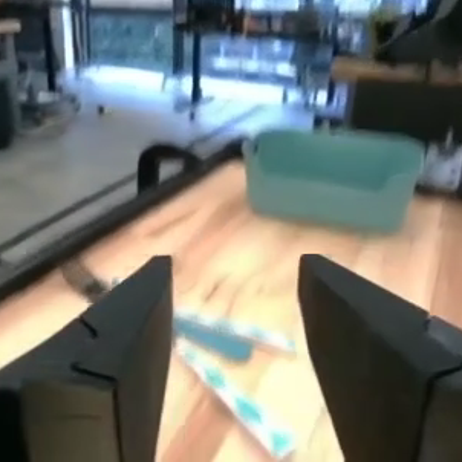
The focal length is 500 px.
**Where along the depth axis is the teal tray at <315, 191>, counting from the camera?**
approximately 563 mm

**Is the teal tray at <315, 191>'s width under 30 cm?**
yes

